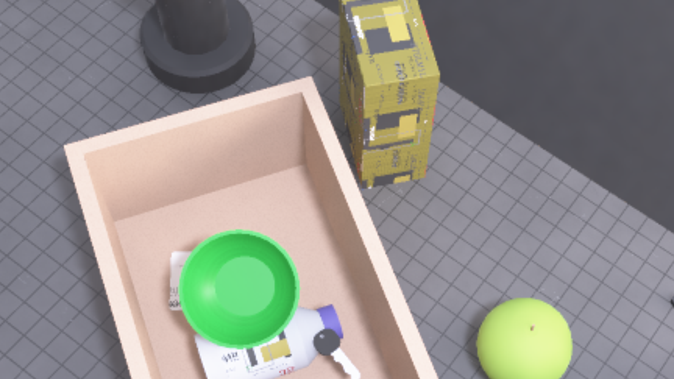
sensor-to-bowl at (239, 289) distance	0.816 metres
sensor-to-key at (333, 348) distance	0.809 metres
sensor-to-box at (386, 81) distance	0.787 metres
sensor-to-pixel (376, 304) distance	0.805 metres
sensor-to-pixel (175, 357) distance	0.854 metres
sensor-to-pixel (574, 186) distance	0.932 metres
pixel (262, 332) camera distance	0.797 metres
